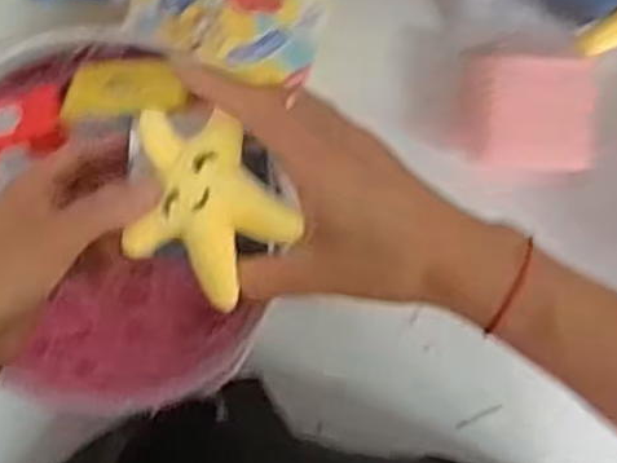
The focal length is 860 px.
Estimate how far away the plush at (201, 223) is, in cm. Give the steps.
Edges: (215, 108), (215, 309)
True size: about 9.5 cm
Size in the image = 309 - 108 = 201 px
Depth = focal length * true size / size in the image = 860 * 9.5 / 201 = 40.6 cm
